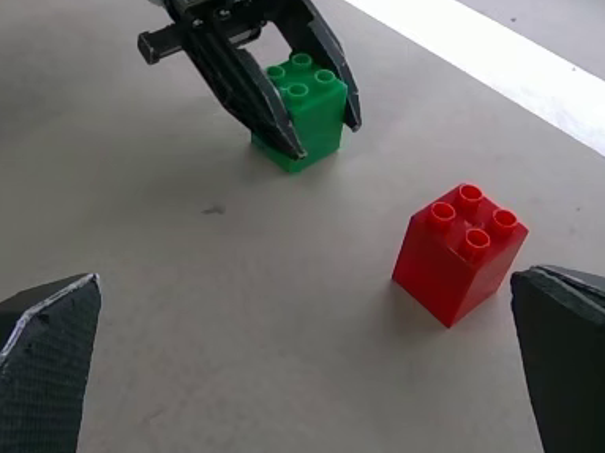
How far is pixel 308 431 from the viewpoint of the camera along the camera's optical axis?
8.05 inches

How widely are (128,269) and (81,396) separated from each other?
15.4 cm

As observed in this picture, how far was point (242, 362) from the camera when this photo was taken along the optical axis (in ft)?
0.719

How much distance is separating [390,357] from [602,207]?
0.126m

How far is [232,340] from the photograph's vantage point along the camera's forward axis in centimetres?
22.5

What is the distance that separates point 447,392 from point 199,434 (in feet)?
0.279

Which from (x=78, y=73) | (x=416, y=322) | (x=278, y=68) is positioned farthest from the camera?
(x=78, y=73)

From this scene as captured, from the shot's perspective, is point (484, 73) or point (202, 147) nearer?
point (202, 147)

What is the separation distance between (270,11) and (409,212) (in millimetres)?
113

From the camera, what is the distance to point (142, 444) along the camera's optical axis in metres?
0.197

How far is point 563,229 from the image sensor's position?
0.270 m

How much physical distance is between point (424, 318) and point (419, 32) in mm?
196

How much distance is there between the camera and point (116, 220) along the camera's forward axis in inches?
10.12

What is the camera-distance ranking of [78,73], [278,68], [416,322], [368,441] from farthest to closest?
[78,73] > [278,68] > [416,322] > [368,441]

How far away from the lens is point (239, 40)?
284 millimetres

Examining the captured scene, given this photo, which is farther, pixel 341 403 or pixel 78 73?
pixel 78 73

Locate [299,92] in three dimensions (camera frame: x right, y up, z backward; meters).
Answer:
(-0.001, 0.057, -0.264)

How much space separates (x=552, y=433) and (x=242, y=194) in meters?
0.196

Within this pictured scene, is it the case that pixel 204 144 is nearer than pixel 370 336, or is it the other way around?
pixel 370 336

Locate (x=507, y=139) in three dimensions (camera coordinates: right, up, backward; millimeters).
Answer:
(98, 42, -307)

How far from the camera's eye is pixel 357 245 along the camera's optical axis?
0.258m

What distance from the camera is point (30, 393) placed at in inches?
2.84

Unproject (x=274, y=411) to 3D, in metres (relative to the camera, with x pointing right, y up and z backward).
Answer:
(-0.010, -0.062, -0.208)
